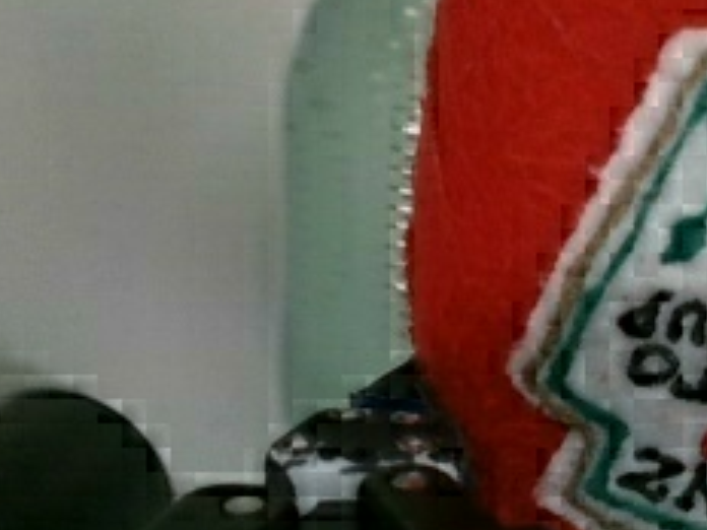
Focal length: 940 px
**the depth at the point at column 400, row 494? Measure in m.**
0.108 m.

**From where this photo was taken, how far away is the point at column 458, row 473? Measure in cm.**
11.6 cm.

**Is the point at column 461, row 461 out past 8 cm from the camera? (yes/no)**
Yes.

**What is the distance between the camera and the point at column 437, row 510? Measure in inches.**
4.1 in.

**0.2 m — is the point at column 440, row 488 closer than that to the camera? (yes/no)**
Yes.

